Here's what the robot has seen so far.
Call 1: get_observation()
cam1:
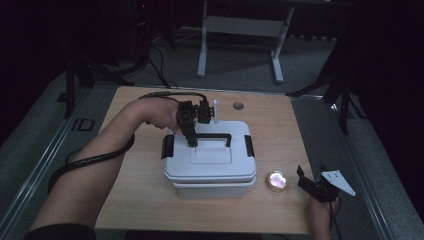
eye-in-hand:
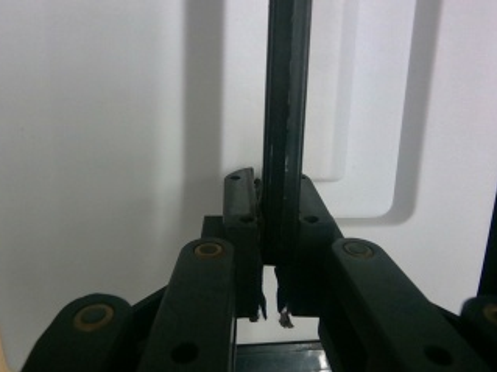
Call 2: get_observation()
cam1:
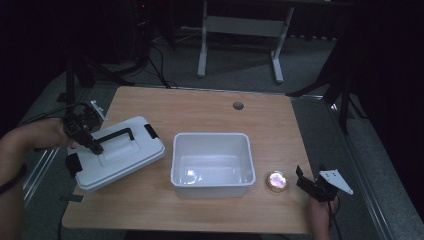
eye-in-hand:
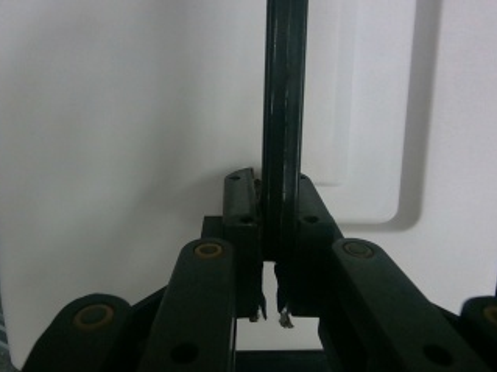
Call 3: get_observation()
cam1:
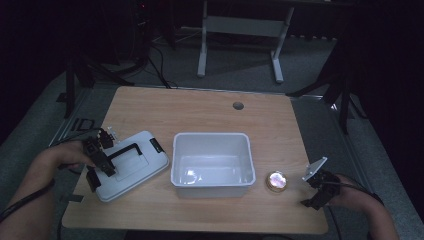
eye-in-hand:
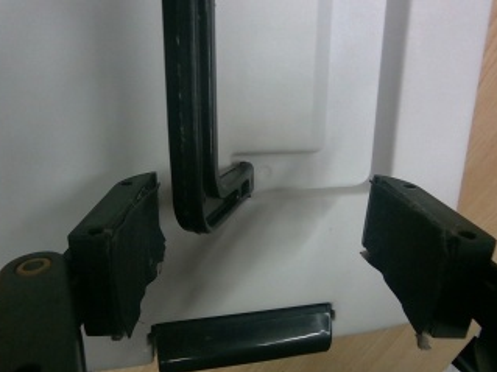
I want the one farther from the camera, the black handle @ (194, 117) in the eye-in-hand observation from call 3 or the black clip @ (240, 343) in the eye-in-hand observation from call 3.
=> the black clip
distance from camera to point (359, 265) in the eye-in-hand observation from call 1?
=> 7.1 centimetres
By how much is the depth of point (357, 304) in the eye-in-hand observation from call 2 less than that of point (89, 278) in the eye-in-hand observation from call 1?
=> 10.8 centimetres
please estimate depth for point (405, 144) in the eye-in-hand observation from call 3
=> 12.8 centimetres
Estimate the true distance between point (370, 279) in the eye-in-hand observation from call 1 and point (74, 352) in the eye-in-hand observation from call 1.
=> 5.3 centimetres
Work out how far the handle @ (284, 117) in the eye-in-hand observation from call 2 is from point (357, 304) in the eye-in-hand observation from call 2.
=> 4.2 centimetres
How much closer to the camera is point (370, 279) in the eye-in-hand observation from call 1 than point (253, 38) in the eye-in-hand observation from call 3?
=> 4.2 centimetres
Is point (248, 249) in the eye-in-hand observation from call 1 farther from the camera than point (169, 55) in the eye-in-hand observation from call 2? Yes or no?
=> no
